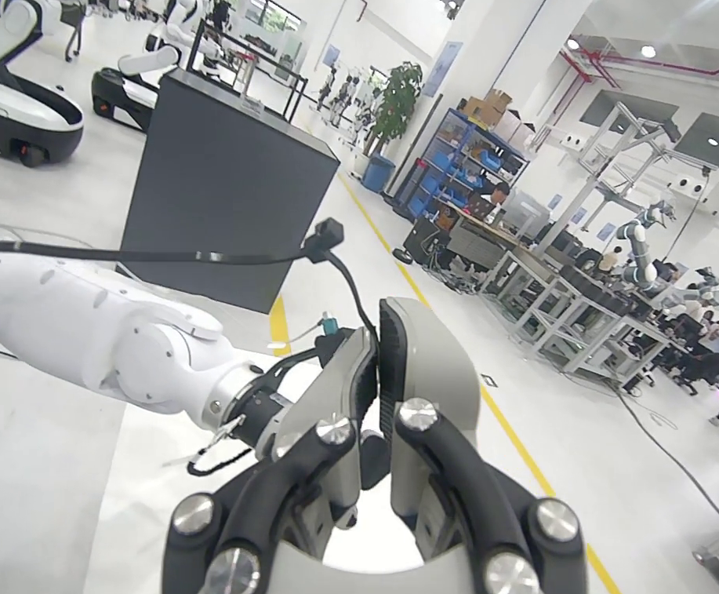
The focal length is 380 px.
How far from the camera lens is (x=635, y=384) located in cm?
423.1

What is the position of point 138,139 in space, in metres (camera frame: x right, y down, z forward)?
(-1.858, -1.350, 3.254)

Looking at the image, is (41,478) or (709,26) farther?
(709,26)

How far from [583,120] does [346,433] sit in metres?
7.763

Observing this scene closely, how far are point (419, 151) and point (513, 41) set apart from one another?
1.723m

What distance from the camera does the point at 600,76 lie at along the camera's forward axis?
20.196 ft

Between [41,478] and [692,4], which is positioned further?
[692,4]

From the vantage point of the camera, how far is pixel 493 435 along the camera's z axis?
7.290ft

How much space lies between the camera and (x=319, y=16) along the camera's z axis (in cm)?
656.8

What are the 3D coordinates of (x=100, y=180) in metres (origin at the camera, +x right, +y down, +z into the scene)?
(-1.636, -0.748, 2.419)

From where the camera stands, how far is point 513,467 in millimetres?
2043

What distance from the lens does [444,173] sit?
17.429 feet

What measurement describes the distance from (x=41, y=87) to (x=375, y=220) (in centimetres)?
349.8

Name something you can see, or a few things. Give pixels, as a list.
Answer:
- thin black plastic zip tie [324,232]

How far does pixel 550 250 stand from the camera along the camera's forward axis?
4.454m

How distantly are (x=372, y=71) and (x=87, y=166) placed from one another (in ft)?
17.799

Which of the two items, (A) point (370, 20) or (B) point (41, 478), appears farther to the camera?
(A) point (370, 20)

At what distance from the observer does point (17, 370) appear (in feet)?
3.887
